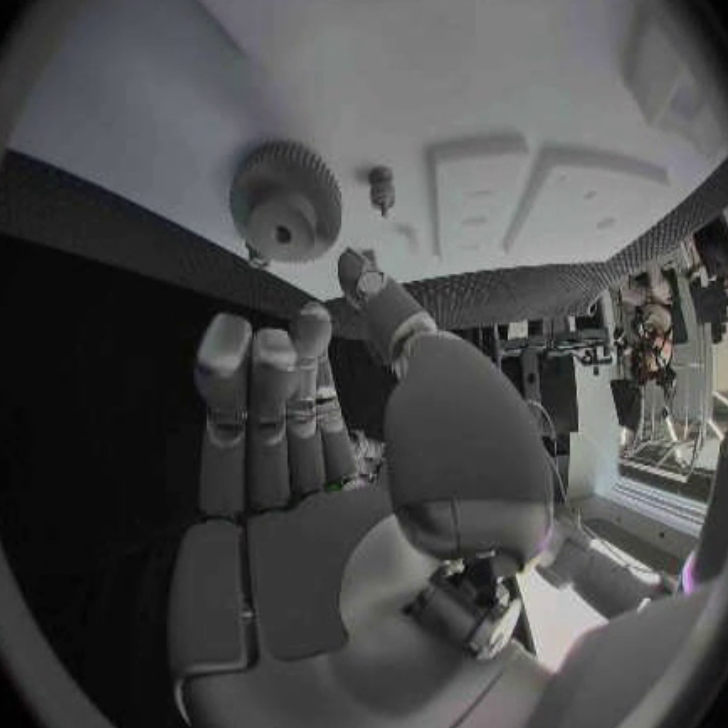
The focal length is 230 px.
the spot at (x=276, y=182) camera depth: 0.087 metres
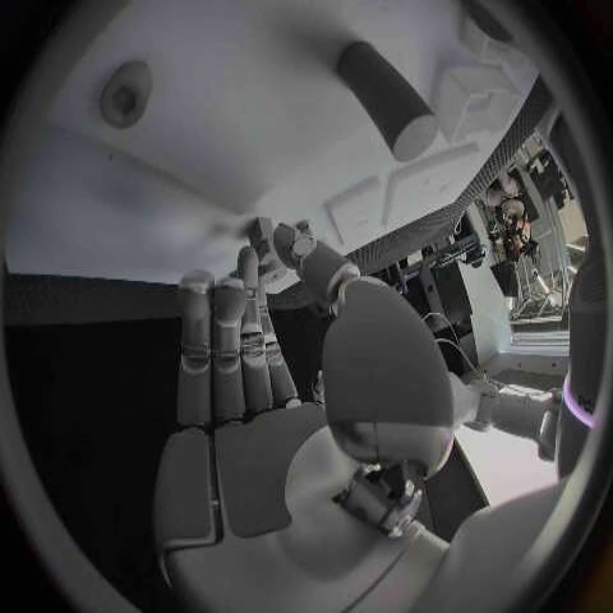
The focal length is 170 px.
the spot at (x=299, y=299) camera depth: 0.546 metres
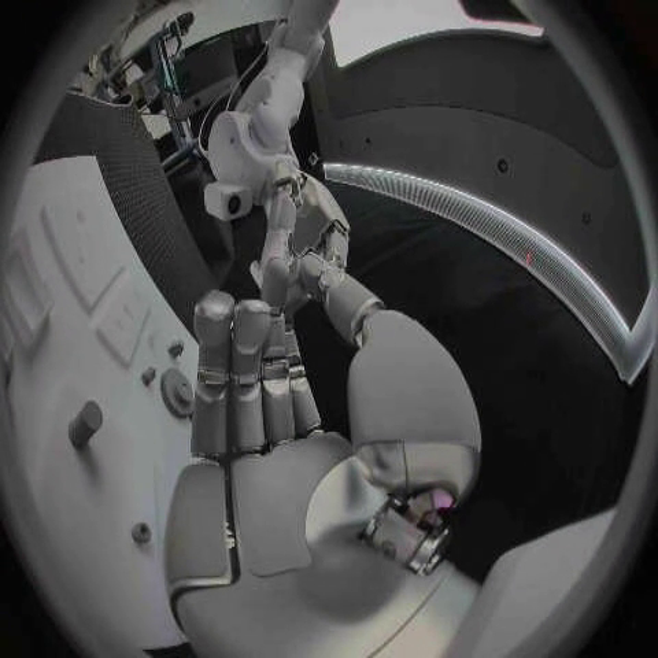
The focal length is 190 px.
the spot at (x=193, y=161) camera depth: 0.860 metres
